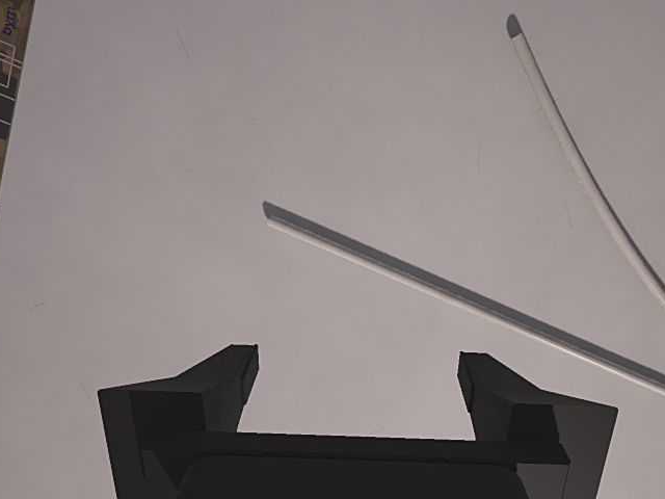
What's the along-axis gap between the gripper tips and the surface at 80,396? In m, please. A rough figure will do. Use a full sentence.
The approach depth from the fingertips to the surface at 80,396 is about 0.11 m.
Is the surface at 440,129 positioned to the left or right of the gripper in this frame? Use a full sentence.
Horizontally, the surface at 440,129 is offset from the gripper to the right.
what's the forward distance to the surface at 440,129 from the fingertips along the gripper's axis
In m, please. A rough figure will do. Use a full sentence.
The fingertips would draw even with the surface at 440,129 after a forward move of 0.11 m.
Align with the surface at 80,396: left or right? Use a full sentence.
To bring the tool in line with the surface at 80,396, nudge it left.
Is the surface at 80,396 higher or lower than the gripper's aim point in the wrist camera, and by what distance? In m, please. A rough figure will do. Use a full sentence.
On the wrist cam picture, the surface at 80,396 is away from where the fingers aim, vertically, by 0.10 m down.
